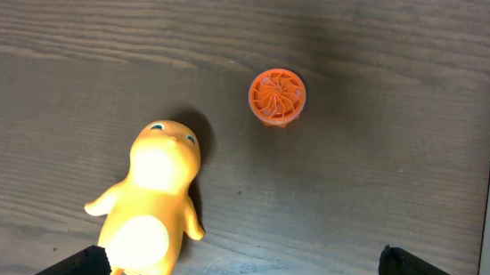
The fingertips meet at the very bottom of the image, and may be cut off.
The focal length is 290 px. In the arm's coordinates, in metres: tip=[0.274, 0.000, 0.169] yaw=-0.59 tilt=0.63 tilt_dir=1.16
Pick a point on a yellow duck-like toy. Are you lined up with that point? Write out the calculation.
Yellow duck-like toy: pixel (146, 204)
Going straight down, the gripper lands at: (264, 227)
Offset right in the image ~ -0.089 m
Offset up in the image ~ 0.020 m
Image right, in the arm's axes = (cos(yaw), sin(yaw)) = (cos(-0.59), sin(-0.59)) = (0.831, -0.556)
Image up, in the arm's axes = (-sin(yaw), cos(yaw)) = (0.556, 0.831)
Move = offset right * image right + offset up * image up = -0.089 * (0.831, -0.556) + 0.020 * (0.556, 0.831) = (-0.063, 0.066) m
New position = tip + move = (0.274, 0.000) + (-0.063, 0.066) = (0.211, 0.066) m
Distance to move = sqrt((-0.063)**2 + 0.066**2) = 0.091 m
Lined up (within 0.02 m)? 0.091 >= 0.02, so no
